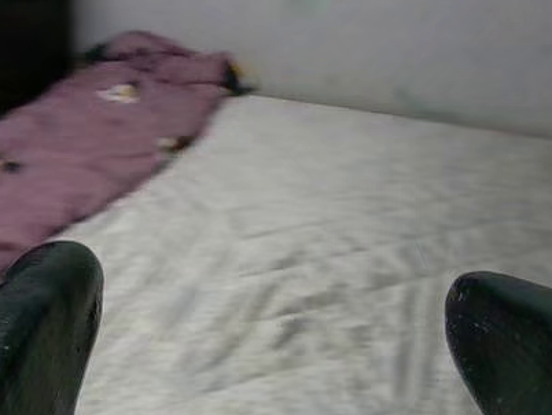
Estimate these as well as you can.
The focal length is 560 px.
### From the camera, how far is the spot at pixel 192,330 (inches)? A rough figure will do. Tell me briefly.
The camera is 25 inches from the spot at pixel 192,330.

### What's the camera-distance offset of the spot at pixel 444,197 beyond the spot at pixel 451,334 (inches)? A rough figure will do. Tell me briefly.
Approximately 36 inches.

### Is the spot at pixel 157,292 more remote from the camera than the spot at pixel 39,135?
no

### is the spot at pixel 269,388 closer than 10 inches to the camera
no

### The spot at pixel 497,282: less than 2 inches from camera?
no

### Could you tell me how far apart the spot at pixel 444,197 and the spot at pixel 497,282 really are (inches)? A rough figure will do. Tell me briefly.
roughly 38 inches

